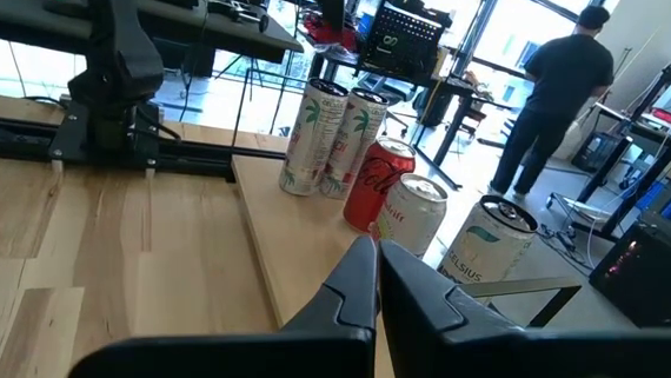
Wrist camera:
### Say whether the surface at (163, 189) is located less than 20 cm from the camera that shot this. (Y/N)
N

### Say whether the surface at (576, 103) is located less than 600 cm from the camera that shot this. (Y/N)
Y

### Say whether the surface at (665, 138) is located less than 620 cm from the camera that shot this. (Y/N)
Y

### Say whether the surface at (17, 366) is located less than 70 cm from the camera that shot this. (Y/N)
Y

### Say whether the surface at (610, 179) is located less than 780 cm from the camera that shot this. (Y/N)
Y

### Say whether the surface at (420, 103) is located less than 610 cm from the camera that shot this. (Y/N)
Y

